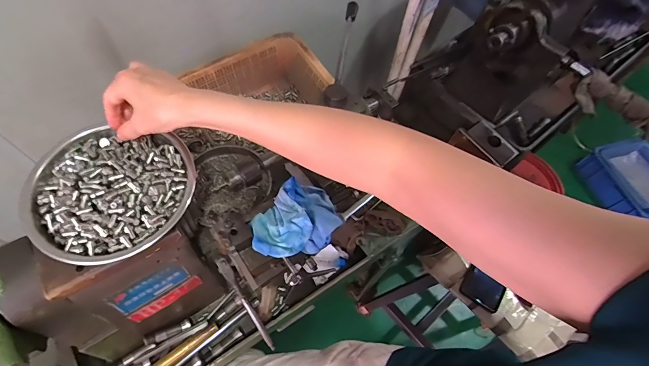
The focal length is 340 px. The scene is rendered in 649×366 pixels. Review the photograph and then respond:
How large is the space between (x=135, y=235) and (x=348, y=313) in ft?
3.377

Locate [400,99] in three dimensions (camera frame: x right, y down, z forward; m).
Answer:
(0.220, -0.243, 1.036)

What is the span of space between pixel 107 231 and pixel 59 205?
6.4cm

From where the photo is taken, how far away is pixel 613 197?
1.434 metres

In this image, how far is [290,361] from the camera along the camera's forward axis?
557mm

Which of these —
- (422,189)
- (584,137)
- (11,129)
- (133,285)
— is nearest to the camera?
(422,189)

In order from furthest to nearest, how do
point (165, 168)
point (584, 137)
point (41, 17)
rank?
point (584, 137) → point (41, 17) → point (165, 168)

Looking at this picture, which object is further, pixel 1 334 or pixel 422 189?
pixel 1 334

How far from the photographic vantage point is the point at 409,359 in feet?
1.640

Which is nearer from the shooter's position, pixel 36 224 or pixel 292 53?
pixel 36 224

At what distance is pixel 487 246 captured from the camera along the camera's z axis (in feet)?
0.764

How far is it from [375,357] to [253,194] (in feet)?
1.012

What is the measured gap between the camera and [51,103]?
0.657 meters

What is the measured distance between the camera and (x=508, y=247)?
224 mm

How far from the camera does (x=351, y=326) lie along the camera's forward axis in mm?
1220

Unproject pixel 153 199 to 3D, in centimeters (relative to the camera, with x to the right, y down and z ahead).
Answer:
(-18.4, 1.8, 36.0)

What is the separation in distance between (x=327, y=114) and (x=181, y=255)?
0.293 meters

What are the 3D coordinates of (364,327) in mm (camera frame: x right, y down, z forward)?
(143, 522, 1228)

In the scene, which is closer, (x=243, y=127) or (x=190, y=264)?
(x=243, y=127)

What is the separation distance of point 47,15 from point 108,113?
0.380m

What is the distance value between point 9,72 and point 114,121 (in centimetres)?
40.0

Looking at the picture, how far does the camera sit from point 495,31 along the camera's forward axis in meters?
0.703

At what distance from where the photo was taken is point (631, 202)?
1436mm
